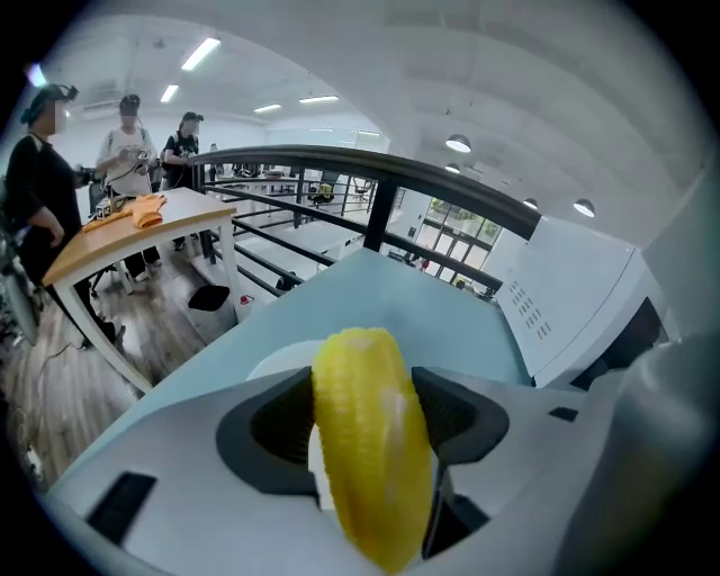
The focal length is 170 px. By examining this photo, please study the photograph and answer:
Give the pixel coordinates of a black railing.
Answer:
[338,169]

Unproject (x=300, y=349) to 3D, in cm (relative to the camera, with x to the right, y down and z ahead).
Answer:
(-6.3, 6.6, 16.9)

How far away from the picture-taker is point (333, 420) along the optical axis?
0.270ft

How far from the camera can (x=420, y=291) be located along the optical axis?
0.343 meters

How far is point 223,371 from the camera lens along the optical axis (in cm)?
13.5

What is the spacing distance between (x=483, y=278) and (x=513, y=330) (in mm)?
219

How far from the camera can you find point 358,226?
541 mm

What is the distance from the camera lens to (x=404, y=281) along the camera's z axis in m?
0.359

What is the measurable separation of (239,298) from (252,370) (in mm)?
940

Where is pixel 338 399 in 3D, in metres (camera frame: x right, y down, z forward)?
(-0.013, 0.063, 0.085)

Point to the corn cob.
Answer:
(375,479)

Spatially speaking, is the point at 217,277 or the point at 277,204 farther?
the point at 217,277

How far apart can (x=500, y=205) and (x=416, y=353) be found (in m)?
0.411

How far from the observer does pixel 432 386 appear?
0.275 ft

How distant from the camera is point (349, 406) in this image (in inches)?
3.24

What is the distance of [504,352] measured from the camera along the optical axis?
0.802 feet

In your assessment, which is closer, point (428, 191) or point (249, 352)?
point (249, 352)

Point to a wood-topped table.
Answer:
[123,231]

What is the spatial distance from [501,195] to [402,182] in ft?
0.848

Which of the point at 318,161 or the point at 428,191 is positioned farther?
the point at 318,161
